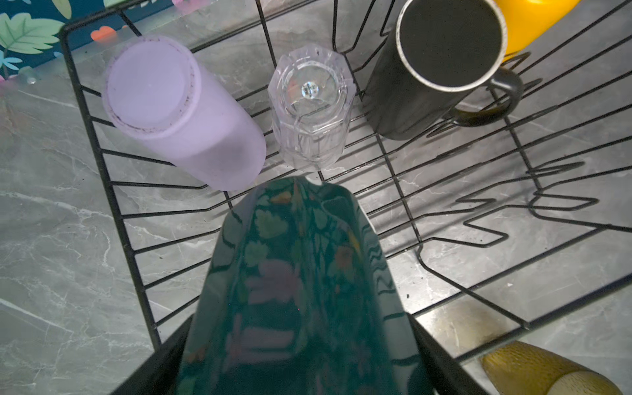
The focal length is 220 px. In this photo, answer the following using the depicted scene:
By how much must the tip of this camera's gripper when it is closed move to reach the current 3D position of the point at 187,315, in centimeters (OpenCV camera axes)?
(-13.9, 7.9, 17.3)

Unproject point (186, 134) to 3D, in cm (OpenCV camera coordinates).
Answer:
(-7.1, -3.7, 13.5)

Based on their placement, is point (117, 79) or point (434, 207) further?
point (434, 207)

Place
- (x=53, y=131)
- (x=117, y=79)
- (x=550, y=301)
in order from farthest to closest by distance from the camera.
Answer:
(x=53, y=131)
(x=550, y=301)
(x=117, y=79)

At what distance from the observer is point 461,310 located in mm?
263

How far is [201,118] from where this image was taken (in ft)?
0.445

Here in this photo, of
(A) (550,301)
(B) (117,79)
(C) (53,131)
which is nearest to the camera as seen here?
(B) (117,79)

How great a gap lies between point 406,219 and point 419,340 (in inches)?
8.23

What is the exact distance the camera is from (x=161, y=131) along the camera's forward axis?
0.127 m

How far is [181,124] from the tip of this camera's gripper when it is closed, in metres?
0.120

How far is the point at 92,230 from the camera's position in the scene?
27.8 centimetres

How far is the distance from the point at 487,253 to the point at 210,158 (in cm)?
32.4

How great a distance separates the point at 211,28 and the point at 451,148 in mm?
347

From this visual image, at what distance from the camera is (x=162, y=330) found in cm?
26.6

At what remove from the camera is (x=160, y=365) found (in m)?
0.072

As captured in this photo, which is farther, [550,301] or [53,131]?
[53,131]

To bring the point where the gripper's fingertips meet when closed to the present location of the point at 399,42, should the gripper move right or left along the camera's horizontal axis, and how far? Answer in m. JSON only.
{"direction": "right", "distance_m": 0.071}

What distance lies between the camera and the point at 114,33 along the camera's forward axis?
12.10 inches

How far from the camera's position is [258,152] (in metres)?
0.228

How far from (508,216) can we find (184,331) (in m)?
0.351

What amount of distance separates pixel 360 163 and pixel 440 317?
19.8 cm

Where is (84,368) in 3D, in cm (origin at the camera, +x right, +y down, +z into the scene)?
(-26.3, 19.0, 26.5)

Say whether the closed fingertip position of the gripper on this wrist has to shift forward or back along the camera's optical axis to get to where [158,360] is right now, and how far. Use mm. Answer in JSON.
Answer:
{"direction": "back", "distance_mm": 21}

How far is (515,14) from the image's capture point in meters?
0.173

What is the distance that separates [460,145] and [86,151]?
47.8 cm

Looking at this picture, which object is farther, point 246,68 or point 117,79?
point 246,68

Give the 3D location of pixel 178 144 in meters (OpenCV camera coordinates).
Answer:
(-0.078, -0.033, 0.139)
